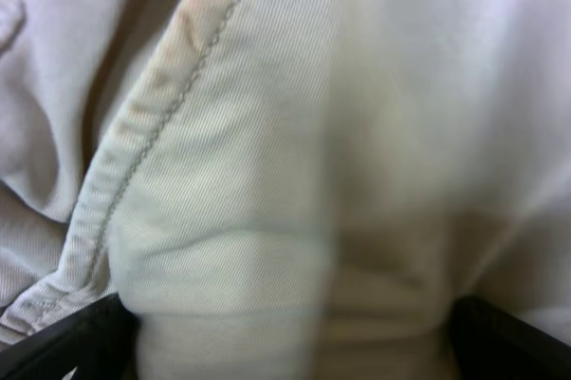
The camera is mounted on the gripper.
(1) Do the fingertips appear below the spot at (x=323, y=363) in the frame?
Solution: no
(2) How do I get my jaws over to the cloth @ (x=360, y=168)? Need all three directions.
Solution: right 1.8 centimeters, up 3.9 centimeters, forward 1.2 centimeters
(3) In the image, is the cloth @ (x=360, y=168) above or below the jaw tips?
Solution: above
